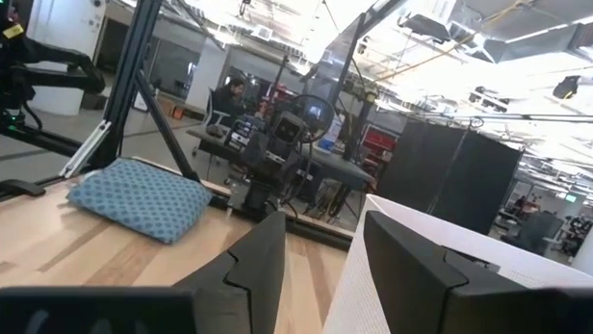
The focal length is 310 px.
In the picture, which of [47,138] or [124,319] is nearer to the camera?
[124,319]

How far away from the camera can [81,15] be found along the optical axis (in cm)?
379.6

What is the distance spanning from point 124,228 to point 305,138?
1.190 ft

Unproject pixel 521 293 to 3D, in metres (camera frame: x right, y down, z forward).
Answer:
(0.030, 0.017, 0.041)

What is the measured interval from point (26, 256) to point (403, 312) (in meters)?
0.46

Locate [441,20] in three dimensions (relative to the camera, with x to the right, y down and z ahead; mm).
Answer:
(1646, -1665, 3536)

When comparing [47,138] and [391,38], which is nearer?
[47,138]

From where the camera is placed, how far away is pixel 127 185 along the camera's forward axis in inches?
22.29

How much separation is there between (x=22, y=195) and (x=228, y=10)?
5034mm

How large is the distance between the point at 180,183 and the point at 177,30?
493.2 centimetres

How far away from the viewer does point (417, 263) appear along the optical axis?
6.9cm

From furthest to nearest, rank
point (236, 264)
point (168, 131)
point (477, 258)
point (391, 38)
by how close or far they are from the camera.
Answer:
point (391, 38) → point (168, 131) → point (477, 258) → point (236, 264)

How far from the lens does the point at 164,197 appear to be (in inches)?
22.74

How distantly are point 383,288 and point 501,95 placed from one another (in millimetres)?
5671

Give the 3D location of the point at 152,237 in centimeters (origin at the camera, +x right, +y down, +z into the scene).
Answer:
(-23.9, 11.7, 51.4)

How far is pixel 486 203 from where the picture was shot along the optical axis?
361.0 centimetres

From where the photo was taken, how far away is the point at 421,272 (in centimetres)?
6.7

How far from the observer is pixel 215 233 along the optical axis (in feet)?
2.03

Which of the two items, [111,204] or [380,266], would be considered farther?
[111,204]

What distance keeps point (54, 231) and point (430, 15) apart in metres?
4.04

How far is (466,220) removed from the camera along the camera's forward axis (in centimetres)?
360.0

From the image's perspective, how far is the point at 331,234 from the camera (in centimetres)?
83.4

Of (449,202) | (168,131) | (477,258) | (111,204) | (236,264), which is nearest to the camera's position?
(236,264)
